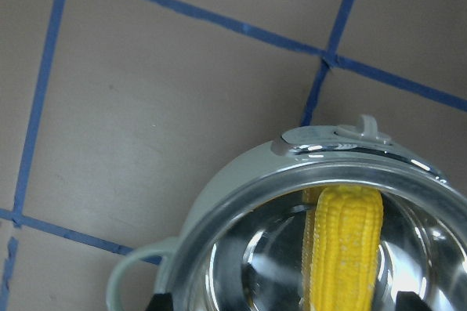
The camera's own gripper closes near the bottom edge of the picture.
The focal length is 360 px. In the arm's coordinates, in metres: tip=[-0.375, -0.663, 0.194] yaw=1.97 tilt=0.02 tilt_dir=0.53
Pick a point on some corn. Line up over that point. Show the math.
Corn: at (349, 212)
Going straight down, the gripper lands at: (268, 213)
Offset right in the picture ≈ 0.054 m
Offset up in the picture ≈ 0.015 m
Picture right, in the arm's axes = (cos(yaw), sin(yaw)) = (cos(1.97), sin(1.97)) = (-0.389, 0.921)
Picture up, in the arm's axes = (-sin(yaw), cos(yaw)) = (-0.921, -0.389)
Move = offset right · picture right + offset up · picture up = 0.054 · (-0.389, 0.921) + 0.015 · (-0.921, -0.389) = (-0.035, 0.044) m
Goal = tip + move = (-0.375, -0.663) + (-0.035, 0.044) = (-0.410, -0.619) m
Distance to move = √((-0.035)² + 0.044²) = 0.056 m
Lined up to begin with (within 0.02 m)? 0.056 ≥ 0.02, so no
